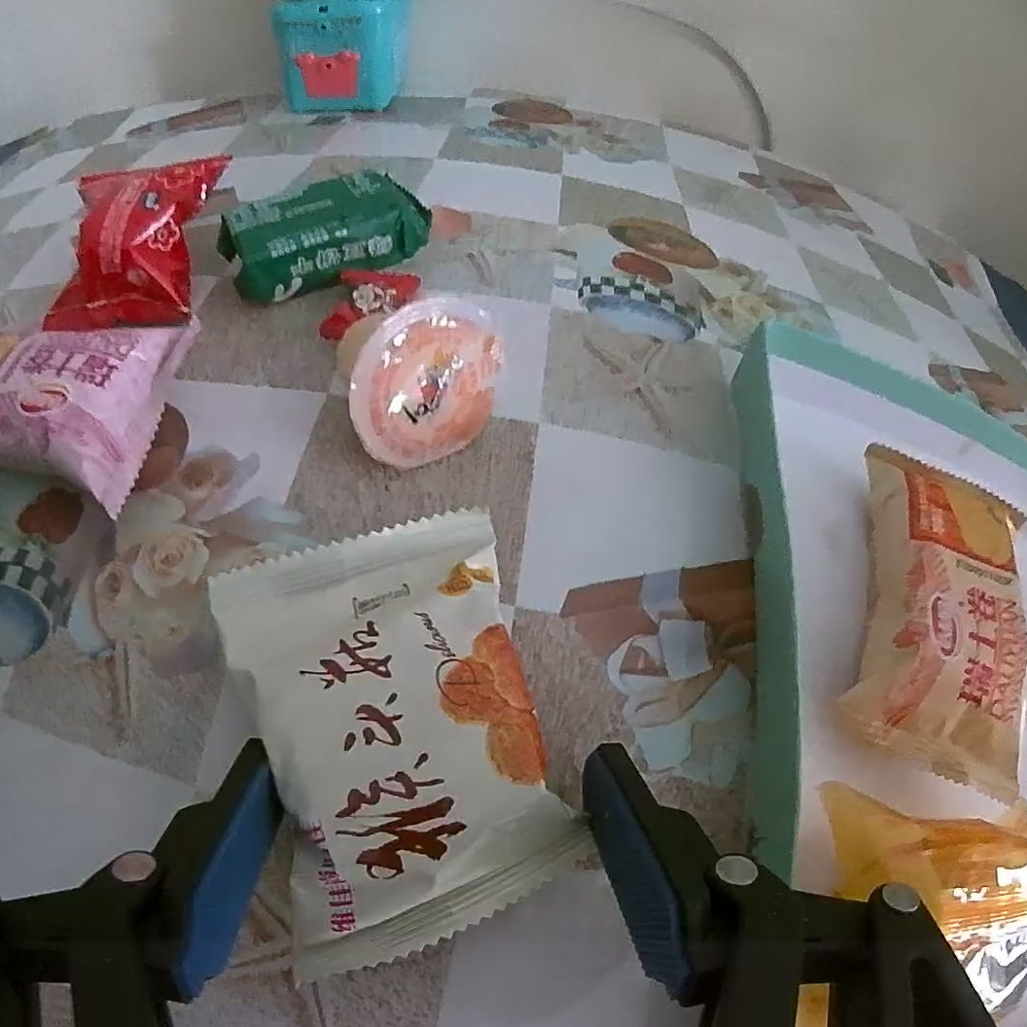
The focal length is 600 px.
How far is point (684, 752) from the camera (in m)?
0.134
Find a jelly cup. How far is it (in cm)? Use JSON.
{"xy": [426, 383], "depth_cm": 15.0}
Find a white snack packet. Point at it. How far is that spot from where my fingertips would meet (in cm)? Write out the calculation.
Where the fingertips would meet: pixel (433, 756), depth ≈ 12.9 cm
White snack packet: pixel (399, 714), depth ≈ 10.9 cm
Ahead = object depth - fingertip depth = 10.9 - 12.9 = -2.0 cm
Right of the fingertips ≈ -0.6 cm
Down from the fingertips ≈ -1.4 cm
Straight-line distance = √(ahead² + right² + down²) = √((-2.0)² + (-0.6)² + (-1.4)²) = 2.5 cm
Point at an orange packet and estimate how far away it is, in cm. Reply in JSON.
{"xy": [942, 616], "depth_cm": 11.1}
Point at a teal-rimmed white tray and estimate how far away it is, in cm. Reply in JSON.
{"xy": [758, 489], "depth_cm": 15.2}
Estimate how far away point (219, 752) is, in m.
0.133
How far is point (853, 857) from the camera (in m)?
0.083
